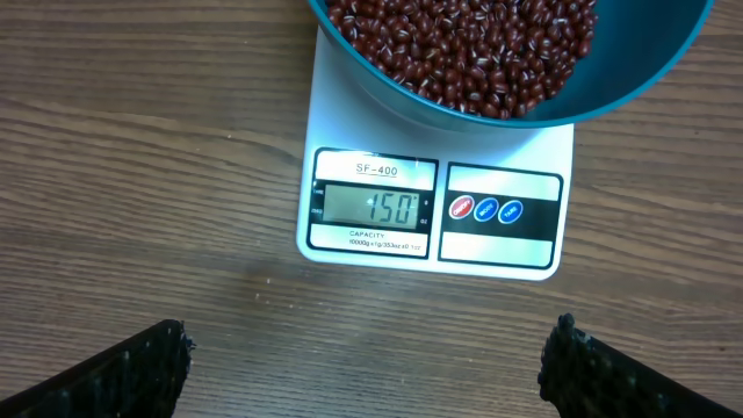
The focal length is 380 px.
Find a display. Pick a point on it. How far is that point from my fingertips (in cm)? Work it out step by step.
Where the fingertips would meet: at (369, 343), depth ≈ 9.5 cm
Display: at (356, 204), depth ≈ 20.8 cm
Ahead = object depth - fingertip depth = 20.8 - 9.5 = 11.3 cm
Right of the fingertips ≈ -0.8 cm
Down from the fingertips ≈ -3.7 cm
Total distance = √(ahead² + right² + down²) = √(11.3² + (-0.8)² + (-3.7)²) = 11.9 cm
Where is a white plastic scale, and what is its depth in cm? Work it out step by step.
Position in the image: (426, 199)
Opposite edges: (305, 145), (571, 174)
Size in pixels = √((571 - 305)² + (174 - 145)²) = 268 px
Real size ≈ 15.2 cm
Depth = focal length · real size / size in pixels = 380 · 15.2 / 268 = 21.6 cm
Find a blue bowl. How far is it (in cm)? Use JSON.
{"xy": [648, 29], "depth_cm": 15.8}
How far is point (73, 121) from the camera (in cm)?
21.5
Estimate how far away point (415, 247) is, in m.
0.211
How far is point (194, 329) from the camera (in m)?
0.213
